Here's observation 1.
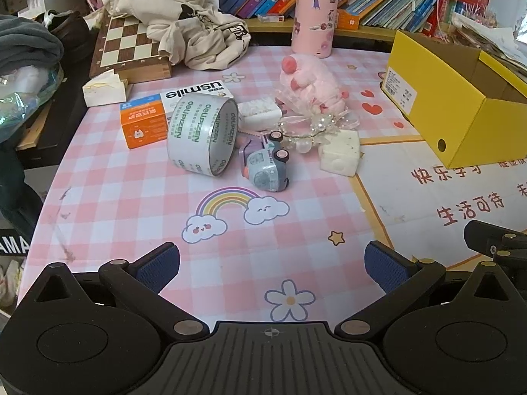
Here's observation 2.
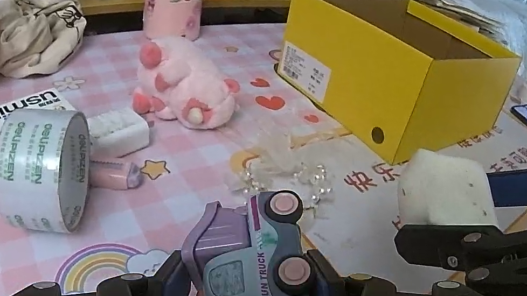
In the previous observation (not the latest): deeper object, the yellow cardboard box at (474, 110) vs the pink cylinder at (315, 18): The pink cylinder.
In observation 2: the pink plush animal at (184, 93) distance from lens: 35.9 centimetres.
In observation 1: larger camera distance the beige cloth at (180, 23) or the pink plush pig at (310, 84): The beige cloth.
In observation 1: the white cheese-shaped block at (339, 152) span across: 4.7 centimetres.
